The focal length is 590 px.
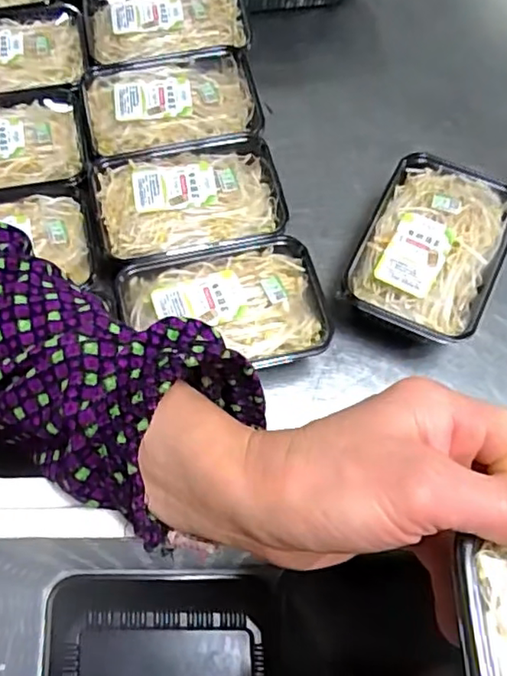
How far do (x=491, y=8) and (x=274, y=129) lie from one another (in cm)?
33.0

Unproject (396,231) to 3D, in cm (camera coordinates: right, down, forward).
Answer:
(12.8, -9.7, 58.6)

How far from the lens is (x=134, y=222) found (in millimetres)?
562

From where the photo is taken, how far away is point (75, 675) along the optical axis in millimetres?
371

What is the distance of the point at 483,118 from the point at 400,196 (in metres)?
0.20

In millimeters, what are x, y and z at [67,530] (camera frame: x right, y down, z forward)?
(-85, 88, 256)

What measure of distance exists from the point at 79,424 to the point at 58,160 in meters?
0.44

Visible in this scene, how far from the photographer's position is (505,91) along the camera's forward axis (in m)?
0.75

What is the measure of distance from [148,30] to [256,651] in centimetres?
62.1

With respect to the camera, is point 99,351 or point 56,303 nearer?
point 99,351

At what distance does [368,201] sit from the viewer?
0.67 meters

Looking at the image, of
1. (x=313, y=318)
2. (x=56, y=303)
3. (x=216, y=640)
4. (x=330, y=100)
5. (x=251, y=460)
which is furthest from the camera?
(x=330, y=100)

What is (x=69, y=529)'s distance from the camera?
0.26 m

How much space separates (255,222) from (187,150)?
0.337 feet

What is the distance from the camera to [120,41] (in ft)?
2.15

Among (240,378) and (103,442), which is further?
(240,378)

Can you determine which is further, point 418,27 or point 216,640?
point 418,27

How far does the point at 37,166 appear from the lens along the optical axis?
0.58 metres

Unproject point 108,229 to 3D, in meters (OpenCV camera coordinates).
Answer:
(-0.140, -0.103, 0.561)

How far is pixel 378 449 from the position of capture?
8.23 inches

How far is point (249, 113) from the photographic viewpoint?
0.64 meters

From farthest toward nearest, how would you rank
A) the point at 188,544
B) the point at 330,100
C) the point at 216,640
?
the point at 330,100 > the point at 216,640 > the point at 188,544

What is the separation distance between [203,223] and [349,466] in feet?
1.33
